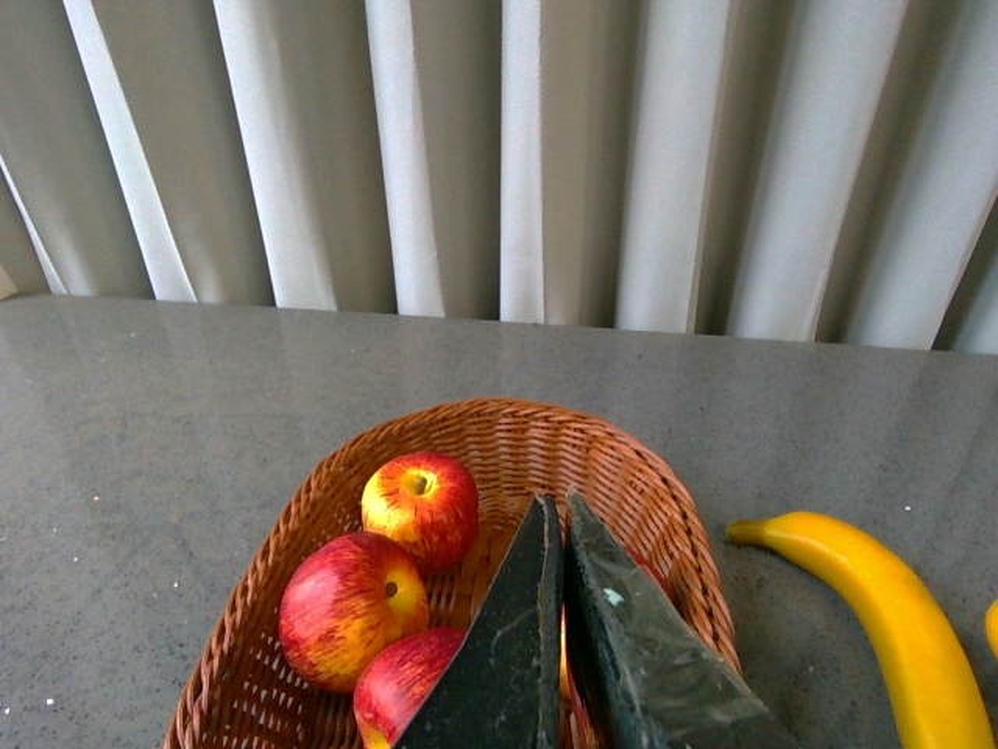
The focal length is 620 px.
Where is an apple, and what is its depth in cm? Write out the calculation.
Location: (354, 596)
Opposite edges: (287, 658), (410, 555)
Size in the image = √((410 - 287)² + (658 - 555)²) = 160 px
Real size ≈ 7.3 cm
Distance from the camera = focal length · real size / size in the image = 620 · 7.3 / 160 = 28.3 cm
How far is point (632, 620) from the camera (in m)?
0.070
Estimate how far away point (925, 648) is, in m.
0.311
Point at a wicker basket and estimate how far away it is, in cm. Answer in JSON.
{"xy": [524, 448], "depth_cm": 43.7}
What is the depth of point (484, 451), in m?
0.443
